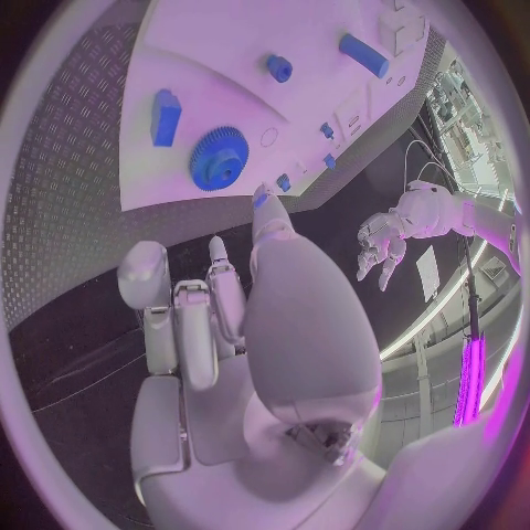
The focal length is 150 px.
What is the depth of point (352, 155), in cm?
33.4
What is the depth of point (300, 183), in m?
0.32
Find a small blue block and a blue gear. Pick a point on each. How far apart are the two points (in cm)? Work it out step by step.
Small blue block: at (166, 116), depth ≈ 5.3 cm
Blue gear: at (221, 155), depth ≈ 11.2 cm
Offset in the image plane ≈ 2.0 cm
Depth offset = 11.2 − 5.3 = 5.9 cm
Straight-line distance = √(offset in the image plane² + depth offset²) = √(2.0² + 5.9²) = 6.2 cm
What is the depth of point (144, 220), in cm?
13.5
